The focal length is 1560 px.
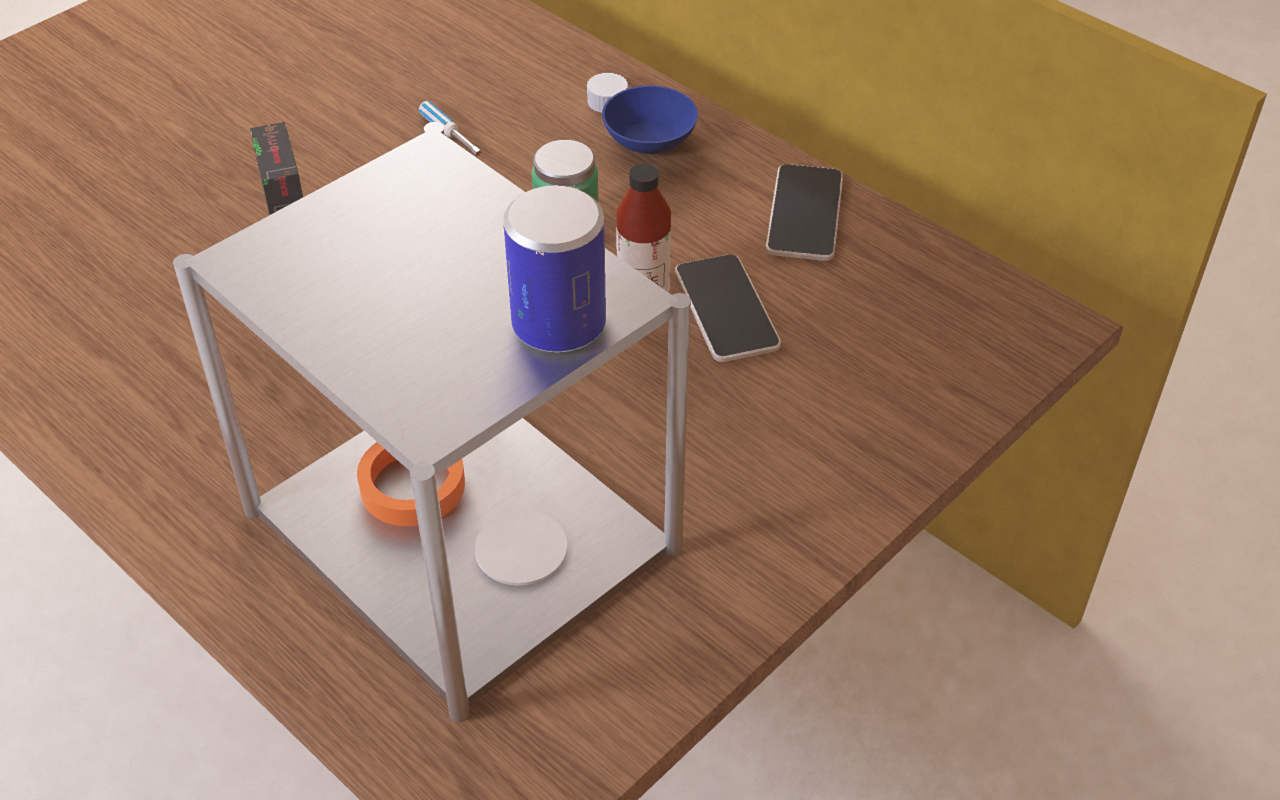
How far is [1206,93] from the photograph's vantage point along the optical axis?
1629 mm

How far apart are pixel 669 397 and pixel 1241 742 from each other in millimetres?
1239

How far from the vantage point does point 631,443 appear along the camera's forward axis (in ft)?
5.138

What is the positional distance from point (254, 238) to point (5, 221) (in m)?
0.660

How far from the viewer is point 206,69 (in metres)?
2.010

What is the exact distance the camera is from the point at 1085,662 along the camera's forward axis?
2.225 m

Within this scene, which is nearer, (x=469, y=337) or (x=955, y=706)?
(x=469, y=337)

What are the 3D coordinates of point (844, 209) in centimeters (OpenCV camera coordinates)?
(23.8, -22.2, 181.8)

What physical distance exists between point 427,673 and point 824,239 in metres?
0.706

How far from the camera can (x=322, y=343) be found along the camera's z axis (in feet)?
3.959

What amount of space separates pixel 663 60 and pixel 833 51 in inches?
12.93

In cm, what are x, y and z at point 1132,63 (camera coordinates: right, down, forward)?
(52.8, -36.1, 167.3)

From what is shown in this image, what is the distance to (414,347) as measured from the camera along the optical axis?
1.204 meters

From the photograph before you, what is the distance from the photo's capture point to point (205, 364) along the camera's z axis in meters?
1.348

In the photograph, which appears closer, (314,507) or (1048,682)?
(314,507)

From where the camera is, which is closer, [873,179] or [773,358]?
[773,358]

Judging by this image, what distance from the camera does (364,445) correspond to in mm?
1545

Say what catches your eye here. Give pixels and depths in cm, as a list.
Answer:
- bowl [649,118]: 192.8 cm
- can [556,268]: 113.3 cm
